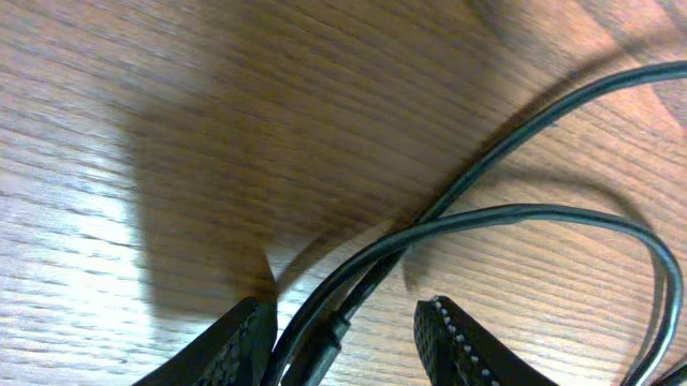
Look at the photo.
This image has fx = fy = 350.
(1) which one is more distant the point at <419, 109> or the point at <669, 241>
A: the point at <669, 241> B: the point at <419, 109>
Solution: A
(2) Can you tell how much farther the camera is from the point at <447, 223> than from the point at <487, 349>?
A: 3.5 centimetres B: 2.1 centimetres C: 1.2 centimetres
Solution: A
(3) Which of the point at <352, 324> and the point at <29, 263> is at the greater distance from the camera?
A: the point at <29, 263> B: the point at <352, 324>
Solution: B
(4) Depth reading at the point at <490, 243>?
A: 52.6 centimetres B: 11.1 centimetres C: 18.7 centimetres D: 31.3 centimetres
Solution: B
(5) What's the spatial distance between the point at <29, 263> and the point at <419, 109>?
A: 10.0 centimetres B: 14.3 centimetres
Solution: A
